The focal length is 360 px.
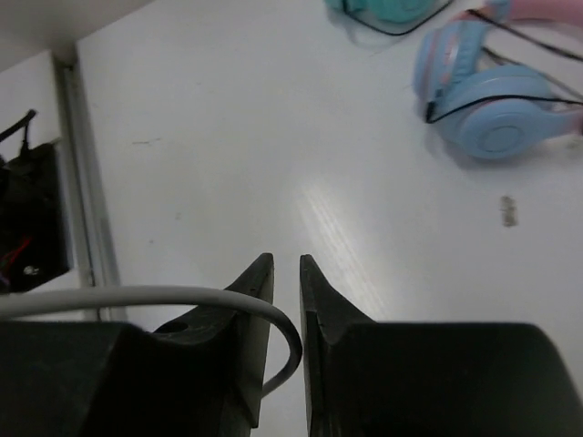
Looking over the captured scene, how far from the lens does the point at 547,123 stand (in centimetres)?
29.1

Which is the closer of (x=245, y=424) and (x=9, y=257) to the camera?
(x=245, y=424)

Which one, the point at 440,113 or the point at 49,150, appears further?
the point at 49,150

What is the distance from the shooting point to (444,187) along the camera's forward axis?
0.346 metres

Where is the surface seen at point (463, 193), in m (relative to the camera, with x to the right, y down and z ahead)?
(0.156, -0.021, 0.339)

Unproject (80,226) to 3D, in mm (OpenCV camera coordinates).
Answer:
(-266, 12, 430)

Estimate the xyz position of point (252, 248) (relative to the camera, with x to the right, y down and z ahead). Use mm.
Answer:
(-48, 33, 367)

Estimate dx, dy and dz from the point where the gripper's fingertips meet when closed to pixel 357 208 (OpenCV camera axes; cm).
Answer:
(6.4, -2.7, 20.9)

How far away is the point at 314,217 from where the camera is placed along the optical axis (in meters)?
0.364

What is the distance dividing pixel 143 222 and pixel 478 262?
352 mm

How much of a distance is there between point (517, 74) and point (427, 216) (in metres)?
0.139

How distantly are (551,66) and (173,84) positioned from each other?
0.445 m

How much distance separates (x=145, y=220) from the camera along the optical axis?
40.9cm

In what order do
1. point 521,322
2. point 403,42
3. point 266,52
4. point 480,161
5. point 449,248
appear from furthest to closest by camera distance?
point 266,52
point 403,42
point 480,161
point 449,248
point 521,322

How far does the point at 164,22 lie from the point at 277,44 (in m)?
0.202

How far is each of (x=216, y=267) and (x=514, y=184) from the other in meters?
0.300

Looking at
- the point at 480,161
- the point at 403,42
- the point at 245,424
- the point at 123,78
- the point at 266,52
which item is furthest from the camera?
the point at 123,78

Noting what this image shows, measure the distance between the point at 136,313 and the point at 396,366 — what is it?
392 mm

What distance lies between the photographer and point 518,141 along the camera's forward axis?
0.997ft

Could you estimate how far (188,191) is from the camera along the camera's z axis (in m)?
0.411

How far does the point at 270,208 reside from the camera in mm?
380

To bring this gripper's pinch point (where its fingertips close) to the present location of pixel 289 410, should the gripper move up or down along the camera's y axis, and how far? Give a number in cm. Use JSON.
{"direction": "down", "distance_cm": 14.7}

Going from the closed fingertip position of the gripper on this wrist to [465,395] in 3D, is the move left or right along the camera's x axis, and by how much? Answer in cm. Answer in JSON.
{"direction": "right", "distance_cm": 2.0}

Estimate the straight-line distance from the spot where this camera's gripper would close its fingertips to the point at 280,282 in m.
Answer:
0.203

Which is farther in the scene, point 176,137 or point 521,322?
point 176,137

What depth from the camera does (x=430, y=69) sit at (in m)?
0.328

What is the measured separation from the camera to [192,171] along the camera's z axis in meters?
0.420
